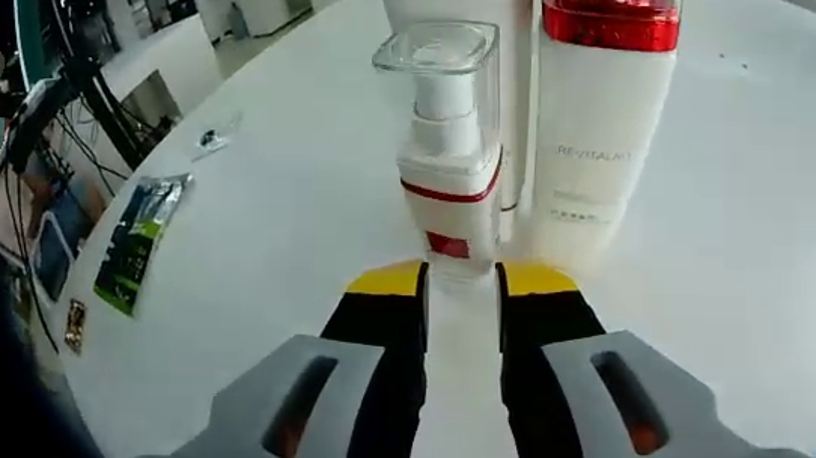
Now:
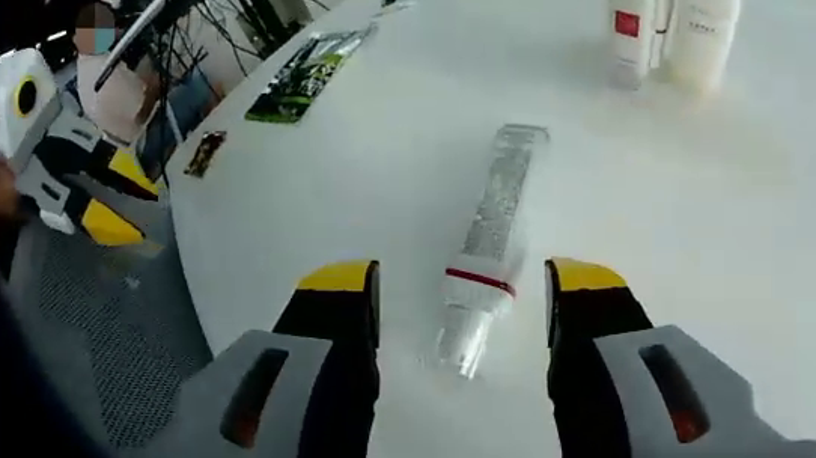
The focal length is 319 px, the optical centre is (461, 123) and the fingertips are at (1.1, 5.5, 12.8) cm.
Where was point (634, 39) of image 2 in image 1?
[464, 260]
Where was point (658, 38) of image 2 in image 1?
[506, 215]
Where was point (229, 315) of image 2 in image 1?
out of view
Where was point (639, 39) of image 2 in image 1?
[471, 257]
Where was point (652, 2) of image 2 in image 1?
[488, 214]
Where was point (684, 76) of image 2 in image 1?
[552, 260]
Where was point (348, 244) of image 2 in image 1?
out of view
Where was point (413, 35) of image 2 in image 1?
[232, 191]
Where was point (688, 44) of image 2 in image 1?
[554, 232]
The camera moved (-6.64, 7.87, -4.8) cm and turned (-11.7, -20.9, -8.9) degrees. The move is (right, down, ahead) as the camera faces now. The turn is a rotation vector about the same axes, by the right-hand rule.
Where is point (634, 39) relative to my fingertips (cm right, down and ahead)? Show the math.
In image 1: (464, 260)
Lens distortion: too large to triangulate
Depth ≈ 16.2 cm
Right of the camera ≈ 10.1 cm
Down from the camera ≈ -4.9 cm
From the fingertips = (right, down, depth) - fingertips = (10.1, -4.9, 16.2) - (1.1, 5.5, 12.8) = (9.0, -10.4, 3.4) cm
Between the fingers? no
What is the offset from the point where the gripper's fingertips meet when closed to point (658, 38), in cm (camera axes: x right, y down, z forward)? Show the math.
In image 1: (506, 215)
Lens distortion: too large to triangulate
Depth ≈ 18.0 cm
Right of the camera ≈ 13.3 cm
Down from the camera ≈ -5.7 cm
From the fingertips = (right, down, depth) - fingertips = (13.3, -5.7, 18.0) - (1.1, 5.5, 12.8) = (12.2, -11.2, 5.2) cm
Between the fingers? no
